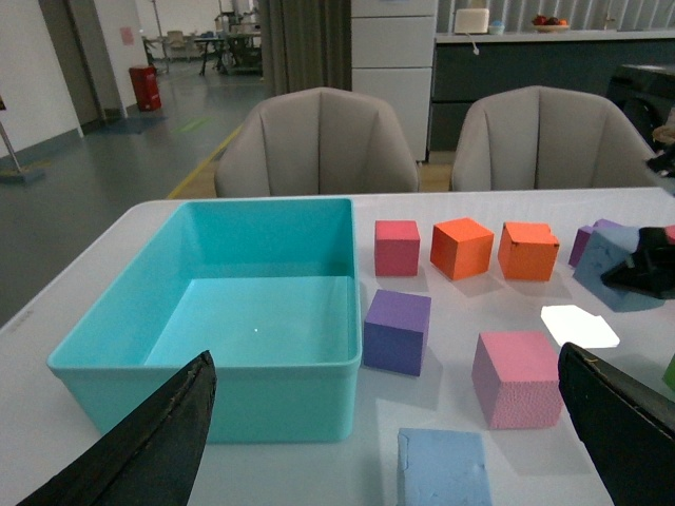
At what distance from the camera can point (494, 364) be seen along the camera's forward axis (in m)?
0.36

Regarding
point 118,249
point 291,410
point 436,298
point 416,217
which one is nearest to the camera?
point 291,410

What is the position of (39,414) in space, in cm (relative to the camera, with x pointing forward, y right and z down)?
(40.5, -29.0, 15.1)

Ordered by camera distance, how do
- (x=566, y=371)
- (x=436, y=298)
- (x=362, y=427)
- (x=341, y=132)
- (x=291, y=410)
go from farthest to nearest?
(x=341, y=132) → (x=436, y=298) → (x=362, y=427) → (x=291, y=410) → (x=566, y=371)

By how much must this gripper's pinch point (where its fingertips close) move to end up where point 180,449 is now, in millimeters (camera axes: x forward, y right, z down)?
(-20, -40, 16)

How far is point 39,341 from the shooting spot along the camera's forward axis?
50.2 centimetres

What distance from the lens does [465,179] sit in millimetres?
965

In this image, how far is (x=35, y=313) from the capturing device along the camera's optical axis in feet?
1.80

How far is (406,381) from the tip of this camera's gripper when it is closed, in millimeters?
347

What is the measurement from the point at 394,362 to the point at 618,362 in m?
0.24

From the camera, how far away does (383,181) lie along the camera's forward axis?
3.240 ft

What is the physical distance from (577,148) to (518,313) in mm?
704

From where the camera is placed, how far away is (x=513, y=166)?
41.04 inches

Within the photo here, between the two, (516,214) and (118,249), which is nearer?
(118,249)

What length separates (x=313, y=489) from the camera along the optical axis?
1.095 ft

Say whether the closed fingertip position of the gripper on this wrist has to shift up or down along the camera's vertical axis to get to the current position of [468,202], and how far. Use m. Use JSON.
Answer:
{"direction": "up", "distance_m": 0.132}

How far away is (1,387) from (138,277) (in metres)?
0.18

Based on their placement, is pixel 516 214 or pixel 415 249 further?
pixel 516 214

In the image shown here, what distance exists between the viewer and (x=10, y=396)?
0.43 metres

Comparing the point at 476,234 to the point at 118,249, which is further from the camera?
the point at 118,249

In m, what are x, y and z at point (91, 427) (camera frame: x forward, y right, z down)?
(0.391, -0.232, 0.158)

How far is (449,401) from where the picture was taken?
0.40 meters

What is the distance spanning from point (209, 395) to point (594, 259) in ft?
1.44

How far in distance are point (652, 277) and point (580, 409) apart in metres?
0.35

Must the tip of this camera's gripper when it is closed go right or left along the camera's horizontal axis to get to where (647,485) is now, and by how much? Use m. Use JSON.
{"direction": "right", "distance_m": 0.047}

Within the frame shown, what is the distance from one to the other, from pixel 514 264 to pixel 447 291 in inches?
3.82

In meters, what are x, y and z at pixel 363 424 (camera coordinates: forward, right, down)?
(0.384, 0.023, 0.151)
